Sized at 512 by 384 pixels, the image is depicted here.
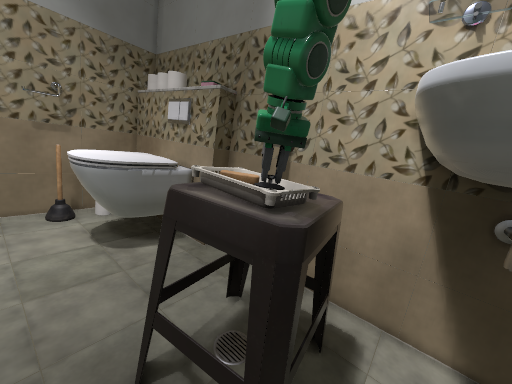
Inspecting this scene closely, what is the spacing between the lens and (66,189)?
4.610 feet

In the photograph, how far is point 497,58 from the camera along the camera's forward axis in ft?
1.082

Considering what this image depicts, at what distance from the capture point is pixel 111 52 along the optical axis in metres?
1.414

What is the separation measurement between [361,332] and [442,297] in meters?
0.282

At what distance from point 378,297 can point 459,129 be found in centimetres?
64.5

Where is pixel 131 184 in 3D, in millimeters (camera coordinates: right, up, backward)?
(-565, 34, -1013)

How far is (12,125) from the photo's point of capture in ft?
3.829

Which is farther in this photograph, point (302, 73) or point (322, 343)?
point (322, 343)

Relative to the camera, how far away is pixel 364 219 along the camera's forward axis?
2.688 ft

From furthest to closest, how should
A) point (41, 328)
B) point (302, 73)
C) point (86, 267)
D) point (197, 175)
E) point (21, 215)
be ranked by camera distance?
point (21, 215) → point (86, 267) → point (41, 328) → point (197, 175) → point (302, 73)

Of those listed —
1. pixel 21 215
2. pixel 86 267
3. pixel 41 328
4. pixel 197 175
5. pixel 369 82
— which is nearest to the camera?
pixel 197 175

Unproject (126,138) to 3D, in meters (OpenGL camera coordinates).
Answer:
(-0.928, 0.383, -1.600)

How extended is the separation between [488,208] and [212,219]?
756mm

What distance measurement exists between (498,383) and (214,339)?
2.677 feet

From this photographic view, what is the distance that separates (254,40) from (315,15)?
912 millimetres

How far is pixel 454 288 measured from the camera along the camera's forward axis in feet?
2.215

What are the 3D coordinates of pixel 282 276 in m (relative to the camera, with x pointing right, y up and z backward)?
(0.039, -0.125, -0.330)

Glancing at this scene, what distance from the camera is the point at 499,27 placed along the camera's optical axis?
0.582 metres

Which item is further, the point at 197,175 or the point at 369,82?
the point at 369,82

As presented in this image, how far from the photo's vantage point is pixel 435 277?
702 millimetres

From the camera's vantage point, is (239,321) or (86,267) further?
(86,267)

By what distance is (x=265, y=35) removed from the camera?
1.028m

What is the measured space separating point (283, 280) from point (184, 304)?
0.609m
